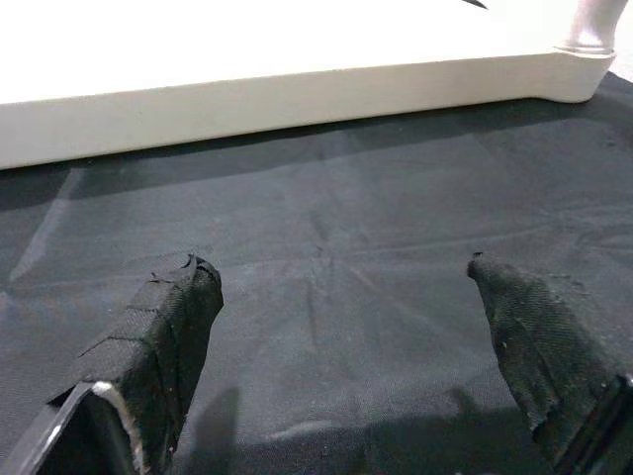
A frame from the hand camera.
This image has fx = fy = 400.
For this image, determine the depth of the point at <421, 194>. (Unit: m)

0.234 m

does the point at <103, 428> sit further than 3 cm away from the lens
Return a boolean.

true

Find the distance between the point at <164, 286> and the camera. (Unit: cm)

8.0 cm

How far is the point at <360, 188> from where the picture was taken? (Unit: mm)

236 mm

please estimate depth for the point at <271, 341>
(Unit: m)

0.155 m

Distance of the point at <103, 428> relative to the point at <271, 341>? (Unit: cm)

9.7 cm

